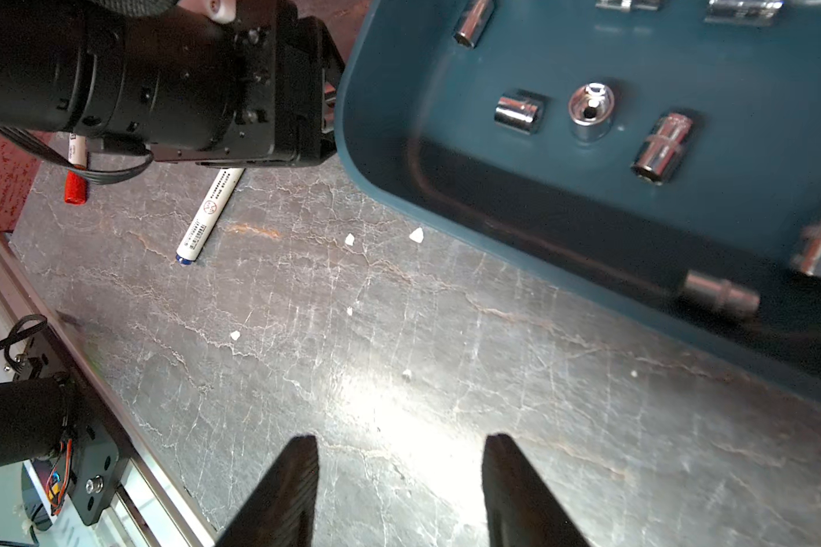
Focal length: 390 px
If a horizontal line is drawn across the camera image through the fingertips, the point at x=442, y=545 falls below it.
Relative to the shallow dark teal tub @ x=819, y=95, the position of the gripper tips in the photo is lower.
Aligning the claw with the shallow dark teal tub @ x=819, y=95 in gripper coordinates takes 177 mm to the right and 65 mm up.
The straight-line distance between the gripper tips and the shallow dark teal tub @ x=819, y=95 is 218 mm.
